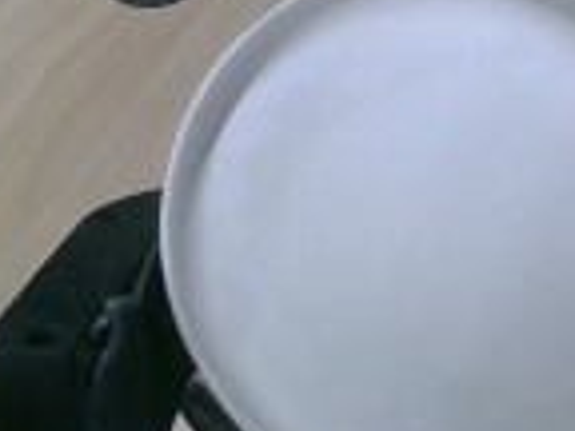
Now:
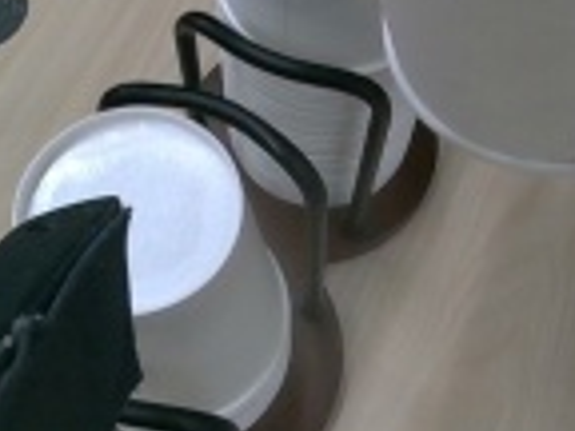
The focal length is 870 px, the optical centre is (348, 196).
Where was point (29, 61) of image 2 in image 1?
[213, 22]
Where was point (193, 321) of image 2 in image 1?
hidden
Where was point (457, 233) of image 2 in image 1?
out of view
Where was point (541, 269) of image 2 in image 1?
out of view
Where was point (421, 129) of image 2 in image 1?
out of view
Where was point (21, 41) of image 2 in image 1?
out of view
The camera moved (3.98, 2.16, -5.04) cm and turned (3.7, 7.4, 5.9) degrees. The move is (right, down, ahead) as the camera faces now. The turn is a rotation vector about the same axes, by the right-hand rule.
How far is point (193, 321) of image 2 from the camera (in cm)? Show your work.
Same point in image 1: hidden, so can't triangulate
Estimated depth ~ 21.1 cm
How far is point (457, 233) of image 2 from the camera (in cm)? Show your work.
Same point in image 1: out of view, so can't triangulate
Estimated depth ~ 36.6 cm
